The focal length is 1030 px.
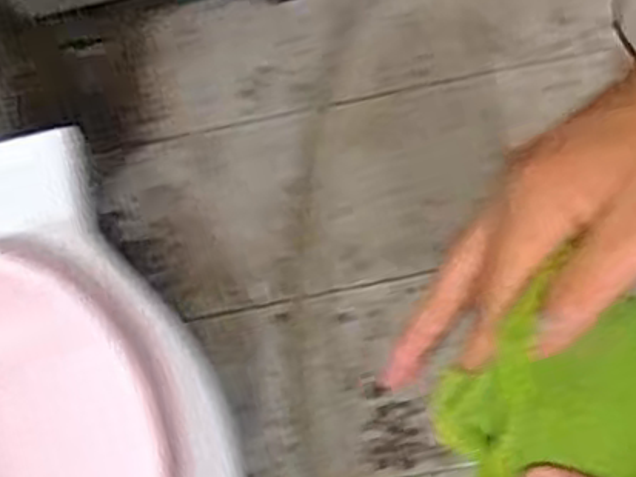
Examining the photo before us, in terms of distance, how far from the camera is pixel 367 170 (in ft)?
5.342

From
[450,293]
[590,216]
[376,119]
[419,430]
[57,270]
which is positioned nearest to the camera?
[590,216]

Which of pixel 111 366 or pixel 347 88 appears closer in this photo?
pixel 111 366

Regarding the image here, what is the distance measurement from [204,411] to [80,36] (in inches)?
39.83

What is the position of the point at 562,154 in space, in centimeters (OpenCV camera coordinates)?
(8.0, -2.7, 33.3)

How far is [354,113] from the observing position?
1.670 meters

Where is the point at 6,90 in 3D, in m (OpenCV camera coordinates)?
(-0.466, -0.221, 1.648)

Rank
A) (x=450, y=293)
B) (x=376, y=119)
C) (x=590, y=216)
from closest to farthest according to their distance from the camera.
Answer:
(x=590, y=216) < (x=450, y=293) < (x=376, y=119)

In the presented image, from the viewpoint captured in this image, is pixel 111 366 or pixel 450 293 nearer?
pixel 450 293

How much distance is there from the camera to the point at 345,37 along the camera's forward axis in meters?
1.716

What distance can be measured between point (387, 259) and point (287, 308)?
17.2 centimetres

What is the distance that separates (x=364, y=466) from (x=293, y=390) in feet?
0.515

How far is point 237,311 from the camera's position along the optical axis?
159.2 cm

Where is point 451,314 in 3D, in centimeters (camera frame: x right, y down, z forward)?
(5.0, 2.8, 38.0)

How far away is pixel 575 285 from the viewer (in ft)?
1.055

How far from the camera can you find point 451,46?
1.688 meters

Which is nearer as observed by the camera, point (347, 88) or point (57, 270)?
point (57, 270)

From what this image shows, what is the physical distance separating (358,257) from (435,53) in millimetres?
361

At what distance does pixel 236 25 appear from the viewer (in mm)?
1738

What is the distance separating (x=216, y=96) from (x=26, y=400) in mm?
949

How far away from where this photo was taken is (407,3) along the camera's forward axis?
5.649 feet

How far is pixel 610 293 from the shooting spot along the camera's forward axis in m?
0.319

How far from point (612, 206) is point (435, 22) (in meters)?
1.427
